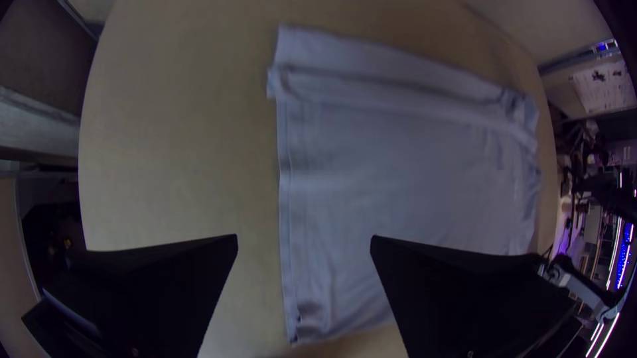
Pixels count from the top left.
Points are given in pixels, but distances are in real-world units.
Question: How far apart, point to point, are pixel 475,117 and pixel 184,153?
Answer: Roughly 44.9 cm.

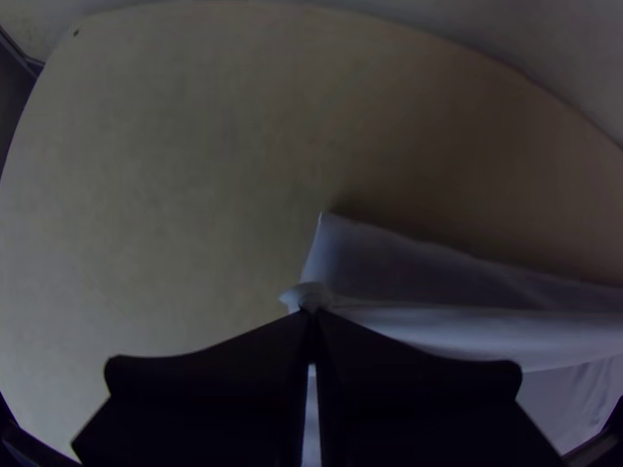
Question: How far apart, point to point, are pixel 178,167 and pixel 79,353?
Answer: Roughly 15.4 cm.

